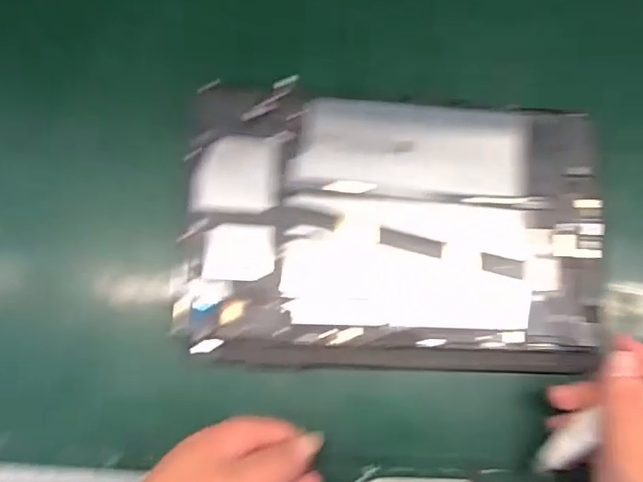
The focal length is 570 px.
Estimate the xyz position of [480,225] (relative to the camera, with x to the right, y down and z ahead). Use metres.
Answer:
(0.096, -0.009, 0.333)

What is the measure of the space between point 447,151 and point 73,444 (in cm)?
26.9

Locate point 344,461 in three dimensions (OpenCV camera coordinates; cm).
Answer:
(1.4, 13.0, 32.6)

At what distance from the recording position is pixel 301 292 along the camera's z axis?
33.5 centimetres

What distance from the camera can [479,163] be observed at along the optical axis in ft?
1.113

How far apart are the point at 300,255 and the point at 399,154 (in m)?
0.083

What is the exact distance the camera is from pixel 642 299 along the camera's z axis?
0.329m

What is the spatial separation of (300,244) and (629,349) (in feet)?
0.623

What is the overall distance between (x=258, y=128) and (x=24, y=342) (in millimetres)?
178

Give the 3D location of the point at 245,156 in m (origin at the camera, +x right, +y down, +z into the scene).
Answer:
(-0.040, -0.047, 0.350)

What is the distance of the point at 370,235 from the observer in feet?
1.099

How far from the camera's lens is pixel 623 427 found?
25.3cm

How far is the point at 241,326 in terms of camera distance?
0.330 meters

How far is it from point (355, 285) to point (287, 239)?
0.047 metres

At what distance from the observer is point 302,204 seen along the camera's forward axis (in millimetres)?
342

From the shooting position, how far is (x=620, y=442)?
0.253 m

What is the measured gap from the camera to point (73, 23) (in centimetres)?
38.8

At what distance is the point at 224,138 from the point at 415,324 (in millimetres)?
154
